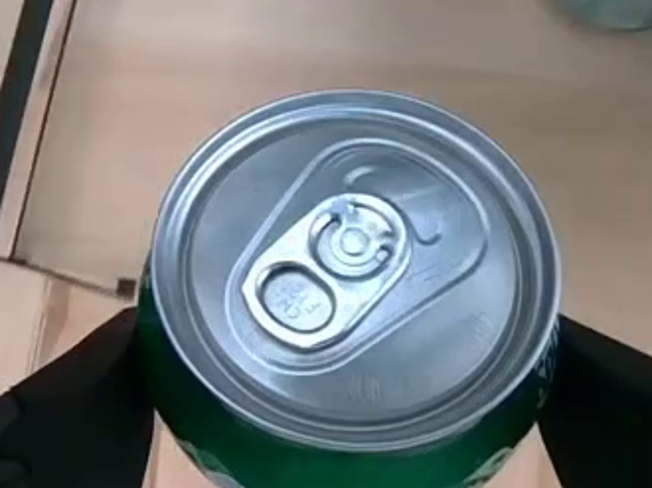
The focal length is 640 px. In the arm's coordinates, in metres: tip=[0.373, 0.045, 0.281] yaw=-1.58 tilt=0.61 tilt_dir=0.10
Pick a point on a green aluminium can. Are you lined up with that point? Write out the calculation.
Green aluminium can: pixel (348, 315)
Spot straight below the gripper: (358, 333)
Offset right in the picture ~ -0.001 m
Offset up in the picture ~ 0.000 m
Picture right, in the arm's axes = (cos(yaw), sin(yaw)) = (cos(-1.58), sin(-1.58)) = (-0.009, -1.000)
Picture up, in the arm's axes = (-sin(yaw), cos(yaw)) = (1.000, -0.009)
Move = offset right * picture right + offset up * picture up = -0.001 * (-0.009, -1.000) + 0.000 * (1.000, -0.009) = (0.000, 0.001) m
Goal = tip + move = (0.373, 0.045) + (0.000, 0.001) = (0.373, 0.046) m
Length of the move = sqrt(0.000**2 + 0.001**2) = 0.001 m
Lined up (within 0.02 m)? 0.001 < 0.02, so yes
